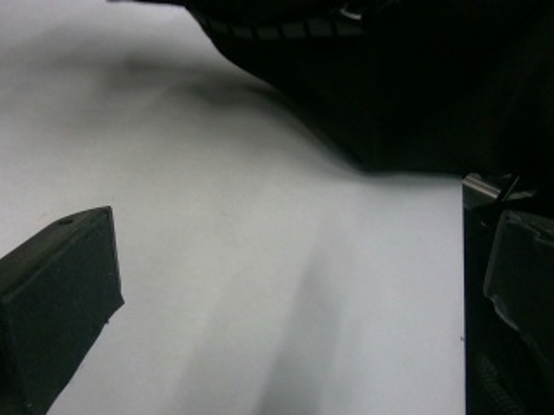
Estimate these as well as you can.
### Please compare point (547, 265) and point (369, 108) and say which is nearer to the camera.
Comparing point (547, 265) and point (369, 108), the smaller distance from the camera belongs to point (547, 265).

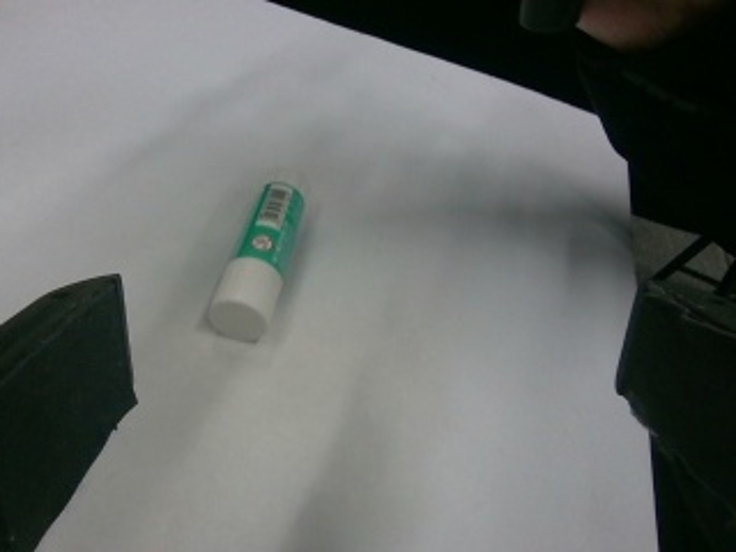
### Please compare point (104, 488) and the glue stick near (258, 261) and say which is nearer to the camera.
Comparing point (104, 488) and the glue stick near (258, 261), the smaller distance from the camera belongs to point (104, 488).

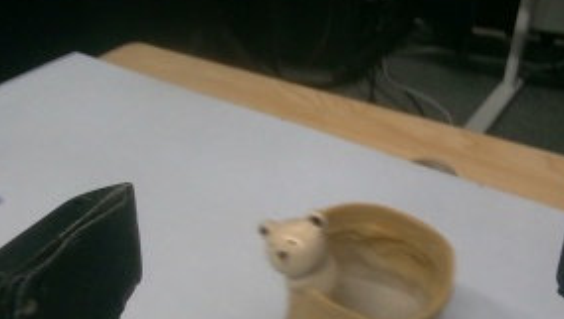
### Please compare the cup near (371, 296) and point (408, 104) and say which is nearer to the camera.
Comparing the cup near (371, 296) and point (408, 104), the smaller distance from the camera belongs to the cup near (371, 296).

